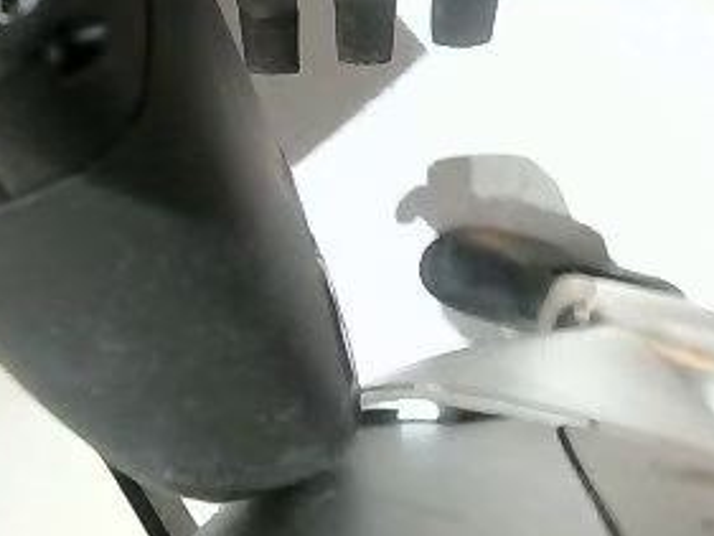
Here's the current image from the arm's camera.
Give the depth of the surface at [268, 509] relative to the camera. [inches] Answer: 4.1 inches
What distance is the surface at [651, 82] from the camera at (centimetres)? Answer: 59.0 centimetres
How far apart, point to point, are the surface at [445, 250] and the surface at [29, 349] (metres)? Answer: 0.523 metres
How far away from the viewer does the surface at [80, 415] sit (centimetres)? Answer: 8.4 centimetres
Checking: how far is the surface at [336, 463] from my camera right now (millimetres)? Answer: 112 millimetres
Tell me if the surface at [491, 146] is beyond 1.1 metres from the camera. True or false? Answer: false
